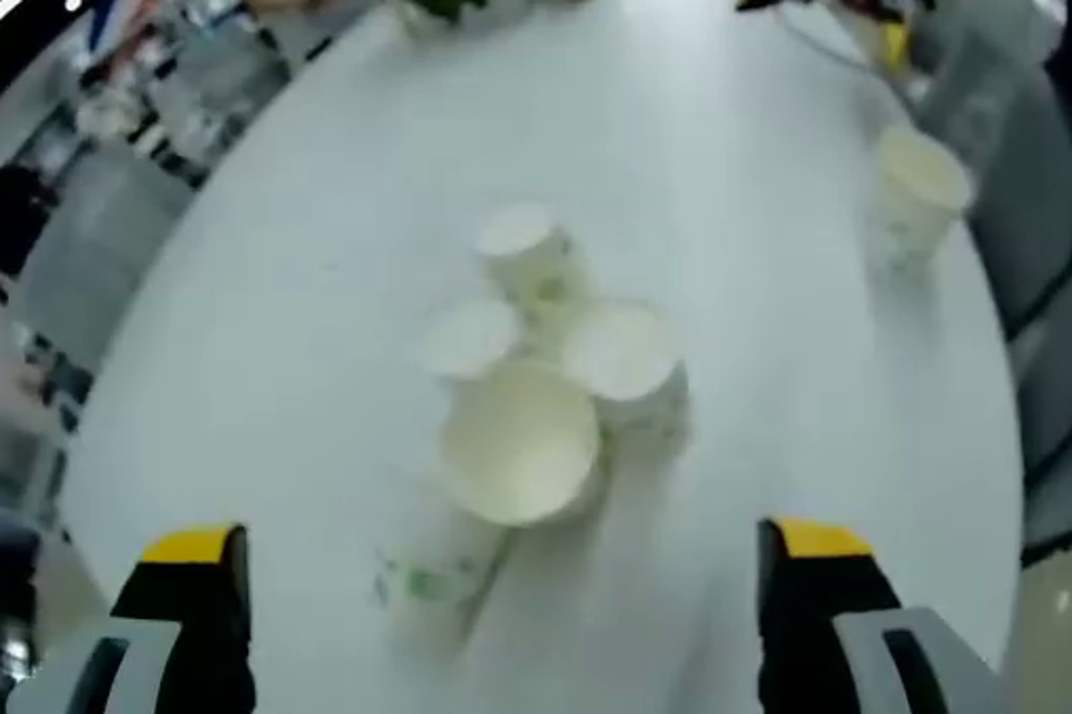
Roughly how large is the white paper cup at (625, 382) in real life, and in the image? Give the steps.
True span ~ 6.3 cm
Edge pixels: (625, 302), (625, 434)
Span in the image = 434 - 302 = 132 px
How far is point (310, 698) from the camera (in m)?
0.225
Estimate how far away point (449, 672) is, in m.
0.214
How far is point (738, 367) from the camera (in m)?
0.247
